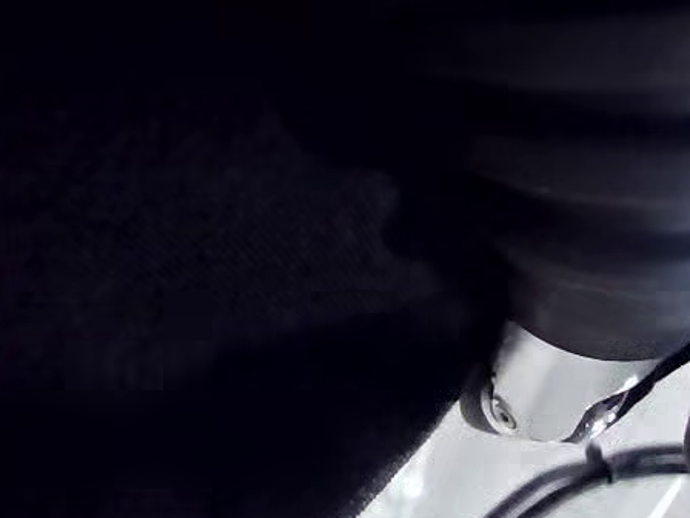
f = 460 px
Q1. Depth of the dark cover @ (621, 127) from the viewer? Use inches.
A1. It's about 2.1 inches away.

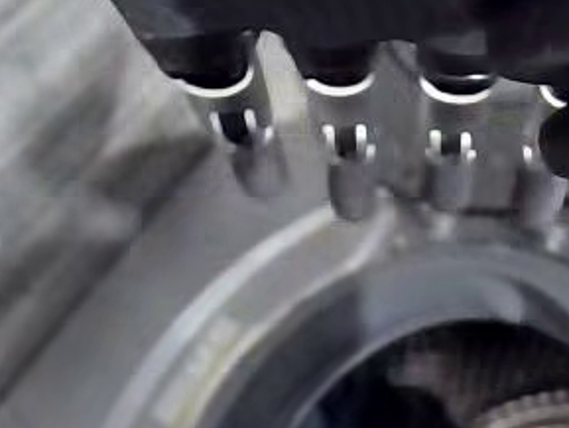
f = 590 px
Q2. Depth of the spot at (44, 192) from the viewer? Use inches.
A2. It's about 26.1 inches away.

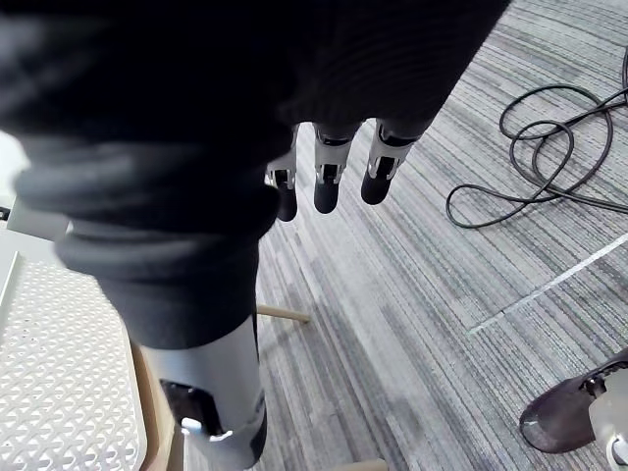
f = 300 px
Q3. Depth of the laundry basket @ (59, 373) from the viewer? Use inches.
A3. It's about 12.0 inches away.

